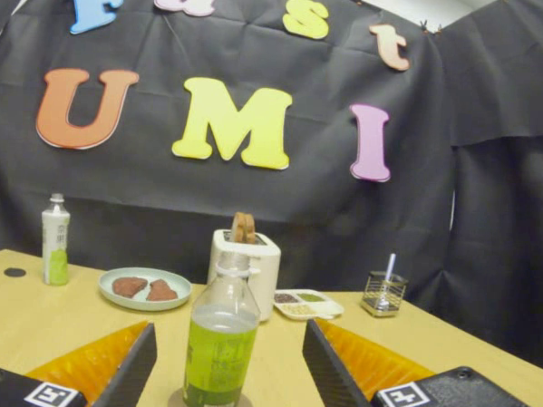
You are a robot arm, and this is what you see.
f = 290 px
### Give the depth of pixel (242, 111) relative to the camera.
It's about 31 inches away.

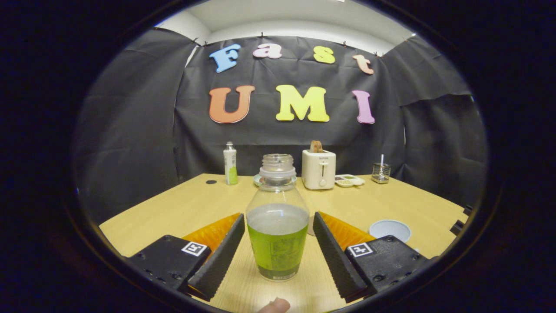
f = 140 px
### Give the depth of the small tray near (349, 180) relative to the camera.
It's about 24 inches away.

